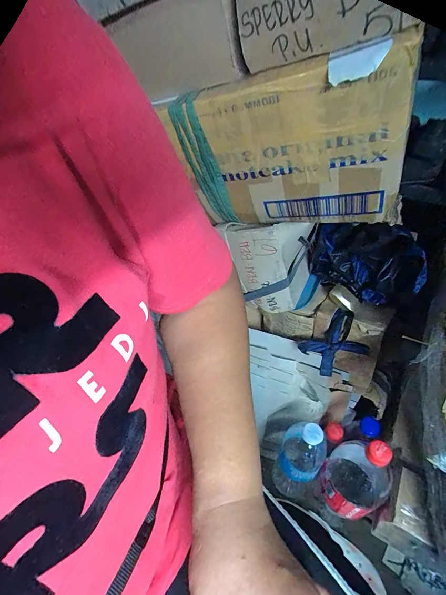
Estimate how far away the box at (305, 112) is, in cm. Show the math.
Edges: (156, 112), (423, 34)
Actual size: about 37.3 cm
Size in the image = sqrt((423 - 156)^2 + (112 - 34)^2) = 278 px
Focal length: about 290 px
Distance from the camera = focal length * actual size / size in the image = 290 * 37.3 / 278 = 38.9 cm
